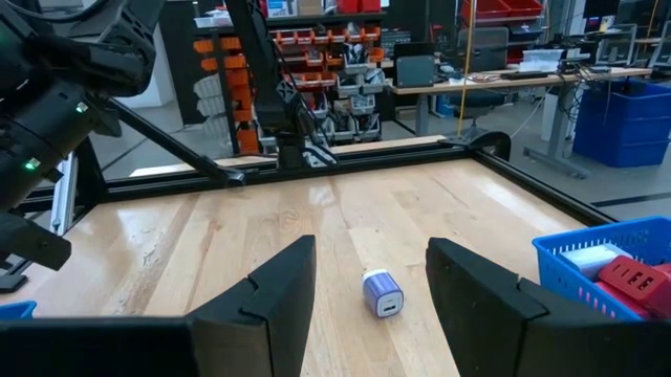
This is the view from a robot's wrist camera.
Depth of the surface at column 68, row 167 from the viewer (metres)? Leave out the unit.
0.548
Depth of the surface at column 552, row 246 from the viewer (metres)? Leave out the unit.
0.318
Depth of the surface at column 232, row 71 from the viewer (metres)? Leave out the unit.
2.382
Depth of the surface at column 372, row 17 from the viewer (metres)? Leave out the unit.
2.085
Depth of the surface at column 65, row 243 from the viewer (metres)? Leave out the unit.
0.245
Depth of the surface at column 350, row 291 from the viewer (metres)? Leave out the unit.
0.357
